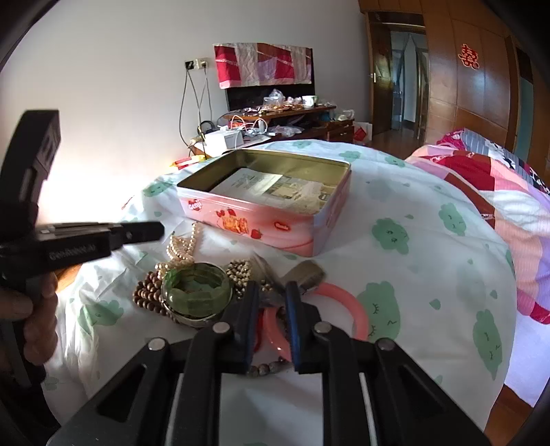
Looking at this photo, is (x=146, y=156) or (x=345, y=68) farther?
(x=345, y=68)

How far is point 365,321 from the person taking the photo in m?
0.137

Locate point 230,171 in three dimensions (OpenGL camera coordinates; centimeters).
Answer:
(-6.6, 10.8, -35.2)

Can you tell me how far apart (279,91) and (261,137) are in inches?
20.12

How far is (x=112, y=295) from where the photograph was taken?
0.166 metres

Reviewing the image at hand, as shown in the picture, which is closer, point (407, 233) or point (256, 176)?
point (407, 233)

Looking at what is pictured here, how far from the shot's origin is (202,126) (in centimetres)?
136.1

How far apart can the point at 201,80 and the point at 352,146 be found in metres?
1.341

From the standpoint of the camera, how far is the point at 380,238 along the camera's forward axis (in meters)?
0.208

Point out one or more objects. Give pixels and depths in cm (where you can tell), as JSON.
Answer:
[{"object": "green bangle", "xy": [196, 291]}, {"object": "pearl necklace", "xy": [182, 247]}, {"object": "pink bangle", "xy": [350, 305]}, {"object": "open pink Genji tin", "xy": [261, 219], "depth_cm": 20.4}]

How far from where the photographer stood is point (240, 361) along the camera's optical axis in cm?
6.0

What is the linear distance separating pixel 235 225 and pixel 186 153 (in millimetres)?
1436

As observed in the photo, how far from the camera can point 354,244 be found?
0.680 ft

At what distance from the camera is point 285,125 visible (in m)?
1.482

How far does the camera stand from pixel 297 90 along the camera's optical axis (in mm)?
1509

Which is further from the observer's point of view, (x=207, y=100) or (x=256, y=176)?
(x=207, y=100)

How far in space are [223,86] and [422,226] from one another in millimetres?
1439

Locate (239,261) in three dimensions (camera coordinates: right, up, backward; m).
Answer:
(-0.027, -0.026, -0.192)
